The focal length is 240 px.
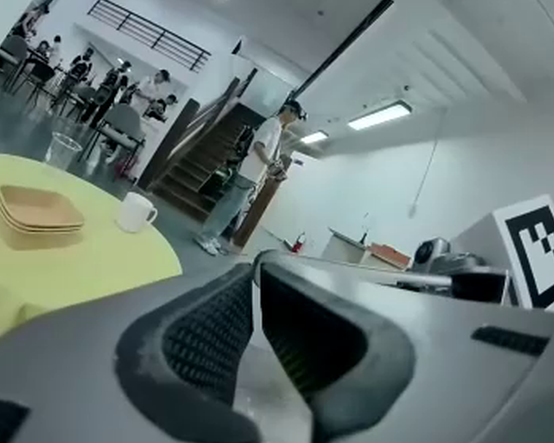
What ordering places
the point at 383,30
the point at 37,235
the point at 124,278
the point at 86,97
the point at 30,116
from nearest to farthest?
the point at 37,235, the point at 124,278, the point at 383,30, the point at 30,116, the point at 86,97

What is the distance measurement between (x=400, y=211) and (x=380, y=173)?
81.0cm

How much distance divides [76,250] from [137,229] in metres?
0.23

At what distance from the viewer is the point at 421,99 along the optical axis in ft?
7.88

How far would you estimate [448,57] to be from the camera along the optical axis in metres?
1.62

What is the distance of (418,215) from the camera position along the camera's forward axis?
2.30 m

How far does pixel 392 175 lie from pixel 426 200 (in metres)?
0.73

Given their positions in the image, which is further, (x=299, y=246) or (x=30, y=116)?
(x=299, y=246)

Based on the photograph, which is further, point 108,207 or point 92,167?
point 92,167

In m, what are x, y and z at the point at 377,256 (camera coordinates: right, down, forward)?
(0.834, 0.316, 2.032)

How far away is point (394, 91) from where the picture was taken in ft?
8.23

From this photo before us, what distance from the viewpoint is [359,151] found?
3.89 meters

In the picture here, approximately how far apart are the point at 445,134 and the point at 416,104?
59.1 cm

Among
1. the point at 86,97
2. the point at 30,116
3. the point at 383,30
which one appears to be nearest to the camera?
the point at 383,30

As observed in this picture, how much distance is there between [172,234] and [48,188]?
1.72m

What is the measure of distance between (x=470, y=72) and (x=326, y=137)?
291.8 cm

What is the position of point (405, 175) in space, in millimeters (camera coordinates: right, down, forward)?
(1525, -475, 2668)

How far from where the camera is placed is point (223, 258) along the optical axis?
2.45m

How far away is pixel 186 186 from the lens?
3085 millimetres

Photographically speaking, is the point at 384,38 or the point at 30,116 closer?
the point at 384,38

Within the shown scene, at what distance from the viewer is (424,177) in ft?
7.81

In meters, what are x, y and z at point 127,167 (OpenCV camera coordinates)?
(-1.814, -0.575, 2.549)

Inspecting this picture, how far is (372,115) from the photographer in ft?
8.59
